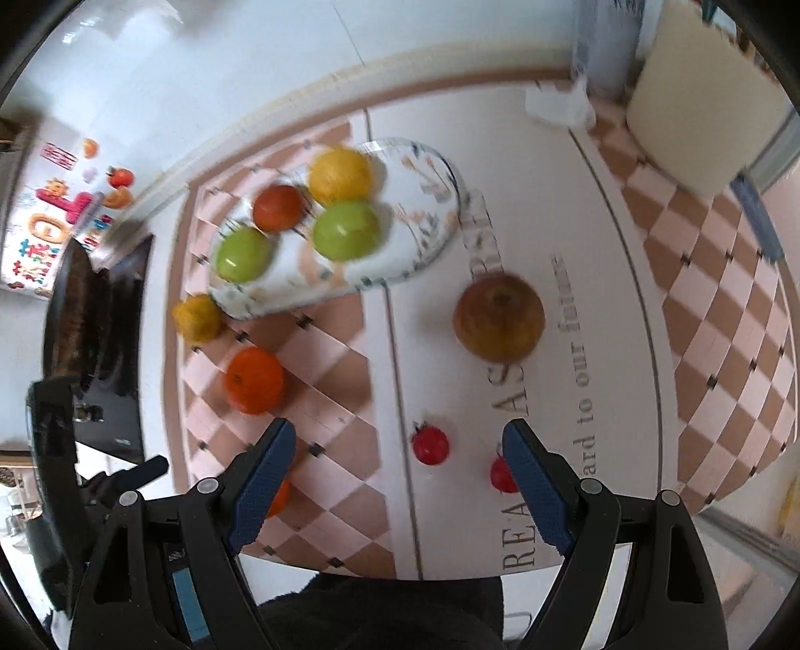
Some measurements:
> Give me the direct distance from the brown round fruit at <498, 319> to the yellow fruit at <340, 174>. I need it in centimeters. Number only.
17.7
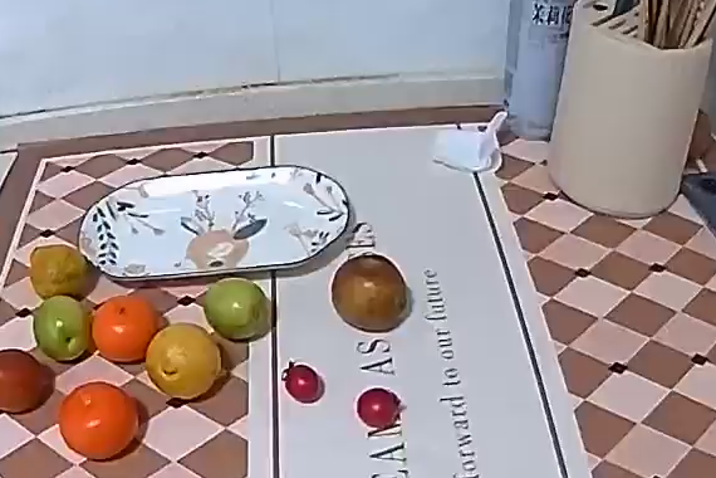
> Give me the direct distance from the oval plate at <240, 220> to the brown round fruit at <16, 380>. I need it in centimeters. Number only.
29.1
